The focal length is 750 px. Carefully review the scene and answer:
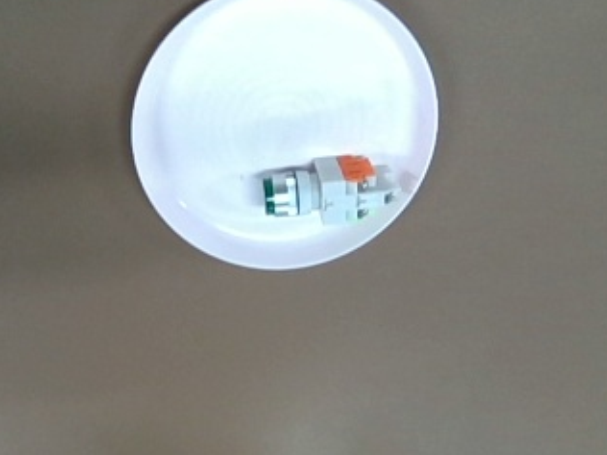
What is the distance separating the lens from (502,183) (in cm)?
50.8

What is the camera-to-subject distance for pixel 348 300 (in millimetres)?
537

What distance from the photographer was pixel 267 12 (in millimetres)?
429

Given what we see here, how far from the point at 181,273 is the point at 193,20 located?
17.3cm

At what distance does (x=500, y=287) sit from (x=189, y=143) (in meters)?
0.250

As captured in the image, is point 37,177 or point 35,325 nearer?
point 37,177

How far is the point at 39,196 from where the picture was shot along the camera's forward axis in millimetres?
465

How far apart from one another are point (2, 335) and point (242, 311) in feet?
0.566

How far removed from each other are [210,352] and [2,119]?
0.219 m

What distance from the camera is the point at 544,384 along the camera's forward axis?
23.71 inches

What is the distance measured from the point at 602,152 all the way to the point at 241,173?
237 mm

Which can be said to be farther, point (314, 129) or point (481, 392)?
point (481, 392)

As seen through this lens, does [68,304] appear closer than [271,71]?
No

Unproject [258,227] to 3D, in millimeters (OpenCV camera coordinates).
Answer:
(-30, 1, 489)

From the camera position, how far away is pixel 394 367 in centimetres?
57.2

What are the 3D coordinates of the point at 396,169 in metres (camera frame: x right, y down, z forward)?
(0.057, -0.035, 0.479)

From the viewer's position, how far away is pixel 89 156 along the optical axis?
1.501 feet

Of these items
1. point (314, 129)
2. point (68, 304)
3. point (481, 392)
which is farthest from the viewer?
point (481, 392)

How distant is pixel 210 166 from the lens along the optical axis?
18.39 inches

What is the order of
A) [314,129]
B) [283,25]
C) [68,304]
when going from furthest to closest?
[68,304] > [314,129] > [283,25]

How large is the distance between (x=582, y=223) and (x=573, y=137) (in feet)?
0.220

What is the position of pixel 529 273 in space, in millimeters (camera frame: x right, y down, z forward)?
(161, 34, 547)

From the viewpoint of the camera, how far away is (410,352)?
1.860 feet
